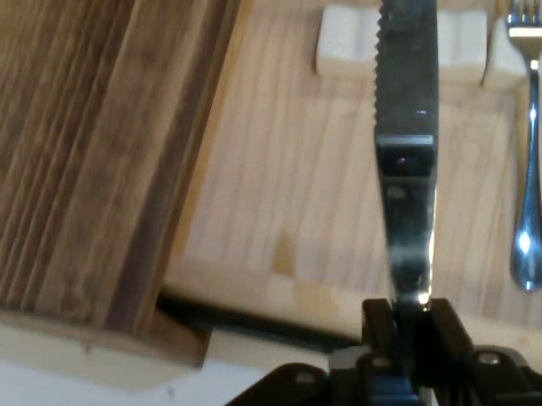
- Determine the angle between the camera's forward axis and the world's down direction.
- 20°
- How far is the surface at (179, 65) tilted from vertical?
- 89°
